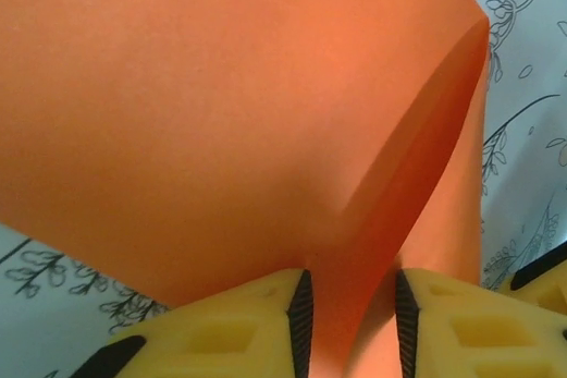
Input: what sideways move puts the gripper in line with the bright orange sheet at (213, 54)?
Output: About 26 mm left.
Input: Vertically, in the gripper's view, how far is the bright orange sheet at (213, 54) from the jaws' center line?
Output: 51 mm up relative to the gripper axis.
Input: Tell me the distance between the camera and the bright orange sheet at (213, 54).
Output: The bright orange sheet at (213, 54) sits about 76 mm away.
